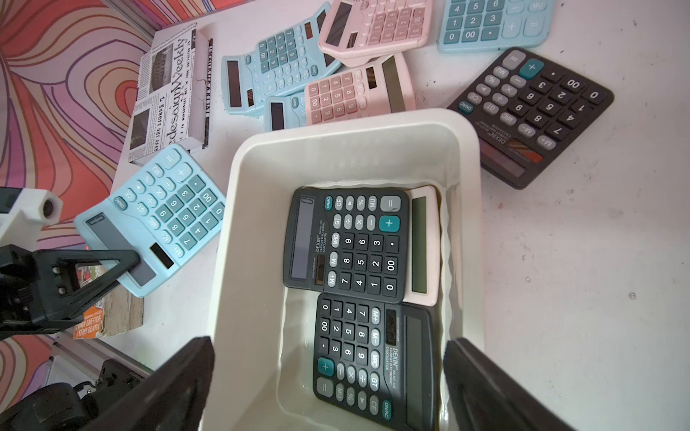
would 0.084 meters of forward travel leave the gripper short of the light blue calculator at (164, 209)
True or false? true
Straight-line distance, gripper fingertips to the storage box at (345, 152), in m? 0.177
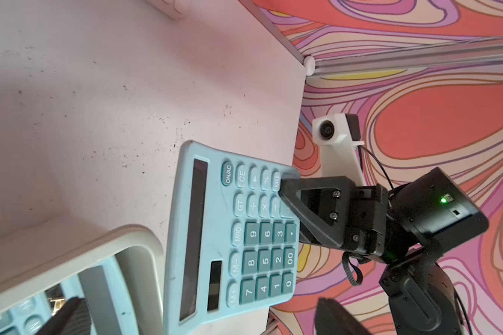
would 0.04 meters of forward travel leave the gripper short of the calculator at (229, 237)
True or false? true
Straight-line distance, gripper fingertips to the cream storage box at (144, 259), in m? 0.123
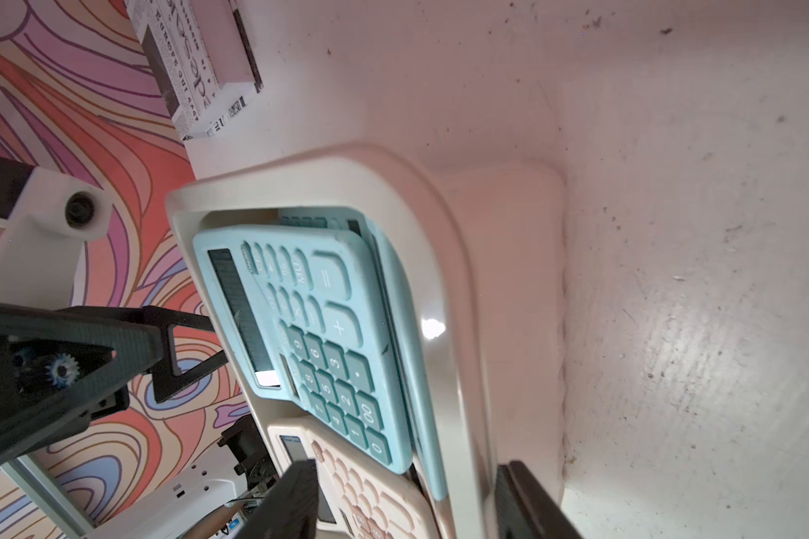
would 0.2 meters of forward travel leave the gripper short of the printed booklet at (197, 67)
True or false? true
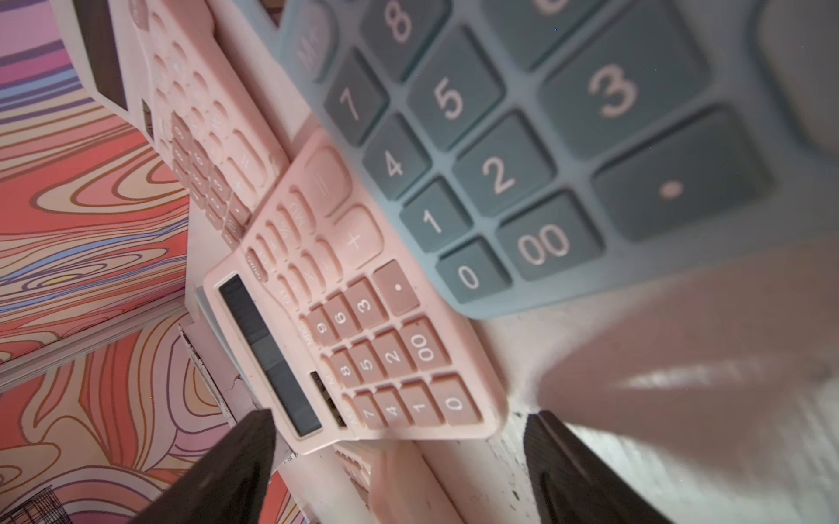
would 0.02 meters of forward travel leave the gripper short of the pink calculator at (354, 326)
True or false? true
